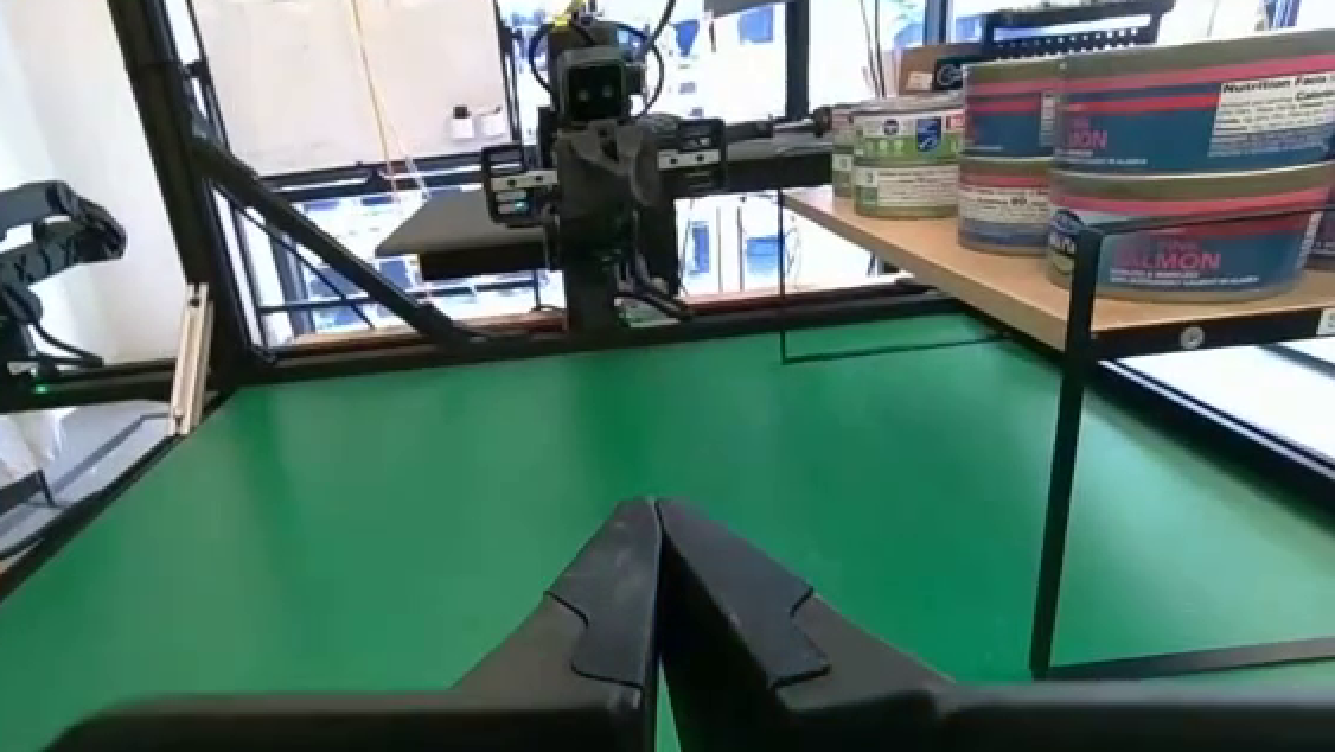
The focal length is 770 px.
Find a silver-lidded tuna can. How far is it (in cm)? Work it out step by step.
Position in the image: (1011, 86)
Opposite edges: (1013, 62), (1013, 157)
Apparent span = 157 - 62 = 95 px
Physical span ≈ 4.1 cm
Depth = focal length · physical span / apparent span = 770 · 4.1 / 95 = 33.2 cm
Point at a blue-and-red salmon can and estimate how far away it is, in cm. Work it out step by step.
Position in the image: (1217, 107)
Opposite edges: (1193, 43), (1197, 172)
Apparent span = √((1197 - 1193)² + (172 - 43)²) = 129 px
Physical span ≈ 4.1 cm
Depth = focal length · physical span / apparent span = 770 · 4.1 / 129 = 24.5 cm
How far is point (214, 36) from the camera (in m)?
2.842
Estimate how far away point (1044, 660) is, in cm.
30.2
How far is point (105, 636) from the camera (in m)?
0.405
